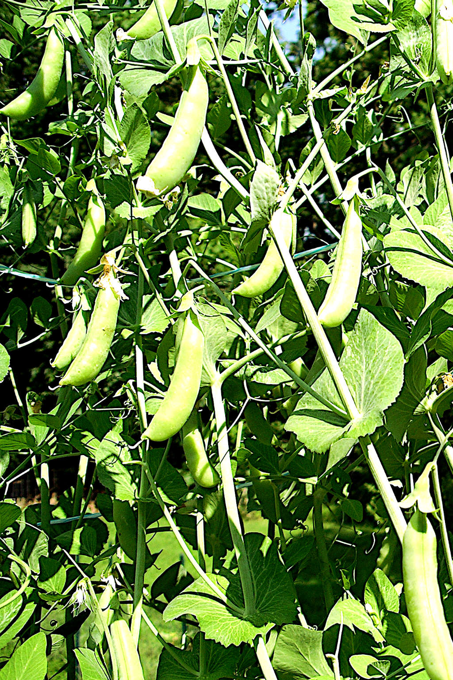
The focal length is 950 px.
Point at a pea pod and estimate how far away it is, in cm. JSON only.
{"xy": [180, 133], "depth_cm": 43.5}
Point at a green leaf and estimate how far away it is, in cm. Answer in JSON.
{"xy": [362, 381], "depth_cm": 44.9}
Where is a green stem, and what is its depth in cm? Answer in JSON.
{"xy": [144, 475], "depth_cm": 51.9}
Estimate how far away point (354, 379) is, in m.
0.453
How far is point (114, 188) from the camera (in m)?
0.512
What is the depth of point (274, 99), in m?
0.616
